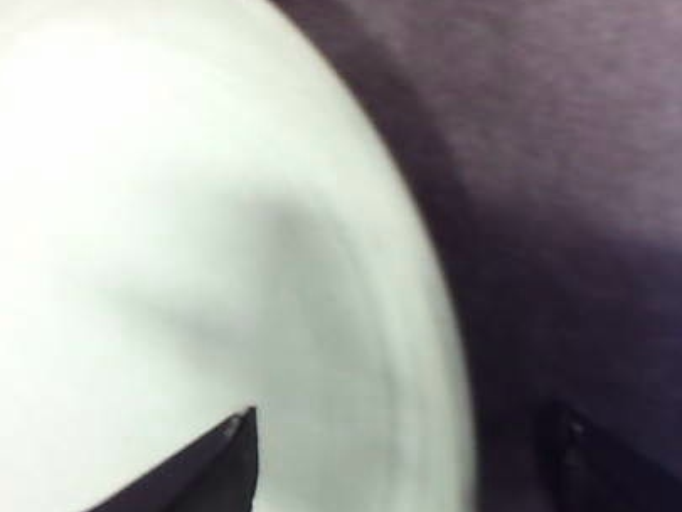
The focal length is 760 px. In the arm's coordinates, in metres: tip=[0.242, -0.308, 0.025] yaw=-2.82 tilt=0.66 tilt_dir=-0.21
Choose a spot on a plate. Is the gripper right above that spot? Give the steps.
Plate: at (138, 228)
Spot straight below the gripper: (419, 423)
Error right in the image: about -0.076 m
Error up in the image: about 0.037 m
Image right, in the arm's axes = (cos(yaw), sin(yaw)) = (cos(-2.82), sin(-2.82)) = (-0.949, -0.316)
Image up, in the arm's axes = (-sin(yaw), cos(yaw)) = (0.316, -0.949)
Move = error right * image right + error up * image up = -0.076 * (-0.949, -0.316) + 0.037 * (0.316, -0.949) = (0.084, -0.011) m
New position = tip + move = (0.242, -0.308) + (0.084, -0.011) = (0.326, -0.319) m
Distance to move = sqrt(0.084^2 + (-0.011)^2) = 0.085 m
Lined up (within 0.02 m)? 0.085 >= 0.02, so no
